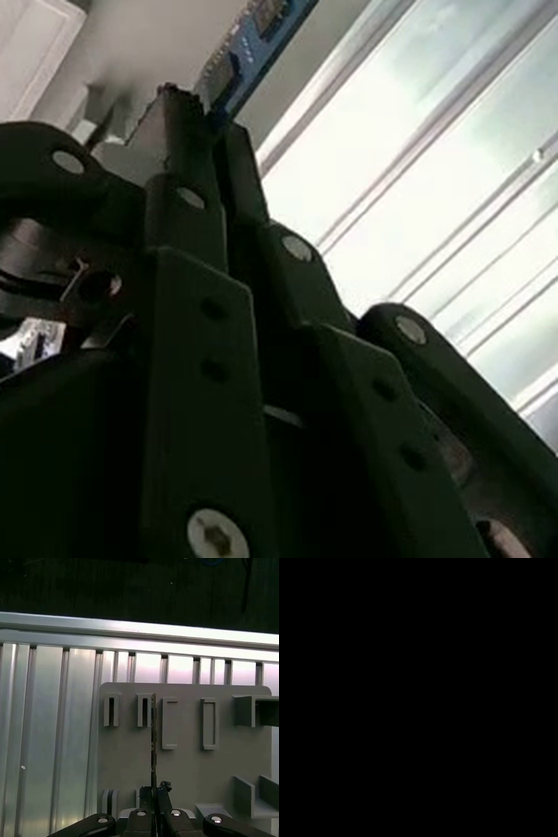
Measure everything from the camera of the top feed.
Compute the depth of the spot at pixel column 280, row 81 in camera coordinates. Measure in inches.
10.3 in
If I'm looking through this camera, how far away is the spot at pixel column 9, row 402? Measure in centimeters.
7.7 cm
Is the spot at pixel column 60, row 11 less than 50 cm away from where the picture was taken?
yes
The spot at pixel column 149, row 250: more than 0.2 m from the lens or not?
no
